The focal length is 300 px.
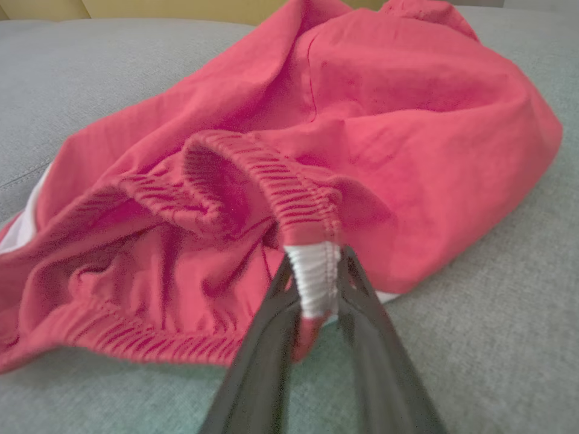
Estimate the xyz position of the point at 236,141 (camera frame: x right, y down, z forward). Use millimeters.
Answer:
(-18, -26, 106)

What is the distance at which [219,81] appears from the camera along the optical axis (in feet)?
0.557

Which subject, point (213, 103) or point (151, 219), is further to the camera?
point (213, 103)

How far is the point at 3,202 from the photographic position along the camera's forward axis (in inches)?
14.03

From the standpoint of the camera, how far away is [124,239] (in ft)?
0.445

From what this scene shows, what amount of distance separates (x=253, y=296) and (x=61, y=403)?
0.077 meters

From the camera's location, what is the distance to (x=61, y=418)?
0.102 metres

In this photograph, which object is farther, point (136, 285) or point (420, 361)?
point (136, 285)

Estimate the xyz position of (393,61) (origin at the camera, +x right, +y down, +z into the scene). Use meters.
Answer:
(0.049, -0.074, 0.138)

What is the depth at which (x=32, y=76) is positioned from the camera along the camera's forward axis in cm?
53.5

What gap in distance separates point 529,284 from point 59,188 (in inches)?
8.30

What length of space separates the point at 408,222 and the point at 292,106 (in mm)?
95

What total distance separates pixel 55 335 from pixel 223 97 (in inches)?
5.04

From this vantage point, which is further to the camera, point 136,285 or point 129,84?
point 129,84

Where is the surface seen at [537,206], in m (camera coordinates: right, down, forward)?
(0.115, -0.005, 0.124)

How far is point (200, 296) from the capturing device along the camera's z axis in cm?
11.6

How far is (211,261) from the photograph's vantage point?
122mm

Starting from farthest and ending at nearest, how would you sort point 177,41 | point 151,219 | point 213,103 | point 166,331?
1. point 177,41
2. point 213,103
3. point 151,219
4. point 166,331

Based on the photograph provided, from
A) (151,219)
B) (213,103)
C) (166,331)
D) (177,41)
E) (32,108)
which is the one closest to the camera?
(166,331)

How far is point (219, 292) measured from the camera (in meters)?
0.121

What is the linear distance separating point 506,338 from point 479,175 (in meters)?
0.059

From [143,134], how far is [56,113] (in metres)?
0.351

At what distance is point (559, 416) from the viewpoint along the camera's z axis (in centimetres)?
7.4
